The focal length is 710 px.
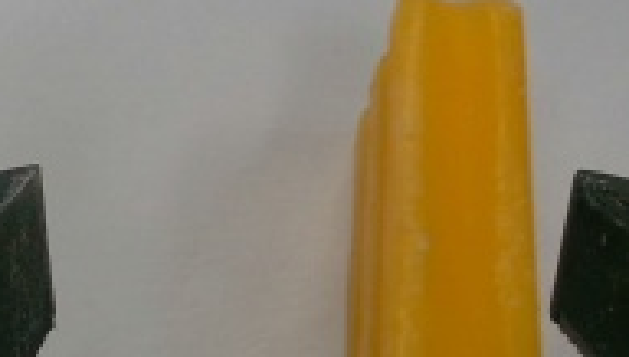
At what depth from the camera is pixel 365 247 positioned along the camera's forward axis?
179 millimetres

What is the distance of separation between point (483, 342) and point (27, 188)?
84 mm

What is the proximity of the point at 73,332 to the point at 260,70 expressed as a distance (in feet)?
0.33

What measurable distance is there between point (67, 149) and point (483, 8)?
12.9 centimetres

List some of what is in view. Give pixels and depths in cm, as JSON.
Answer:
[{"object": "yellow block", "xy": [450, 263], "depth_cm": 13.8}]

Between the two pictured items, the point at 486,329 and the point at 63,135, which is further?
the point at 63,135

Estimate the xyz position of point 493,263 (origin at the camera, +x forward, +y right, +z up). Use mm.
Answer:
(139, 34, -17)

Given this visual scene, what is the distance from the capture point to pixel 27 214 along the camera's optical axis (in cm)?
9.8

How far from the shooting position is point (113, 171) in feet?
0.71

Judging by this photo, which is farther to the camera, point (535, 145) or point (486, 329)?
point (535, 145)

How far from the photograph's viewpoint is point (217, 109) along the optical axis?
22.8 cm

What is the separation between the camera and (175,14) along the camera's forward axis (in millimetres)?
242

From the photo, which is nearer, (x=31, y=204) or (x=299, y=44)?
(x=31, y=204)

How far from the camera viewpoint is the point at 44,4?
0.786ft

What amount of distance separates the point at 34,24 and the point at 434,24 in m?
0.14

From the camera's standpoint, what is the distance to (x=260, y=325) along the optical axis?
0.20 metres

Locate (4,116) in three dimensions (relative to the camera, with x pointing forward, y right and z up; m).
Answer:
(0.221, -0.099, 0.020)

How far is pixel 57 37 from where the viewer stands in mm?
235
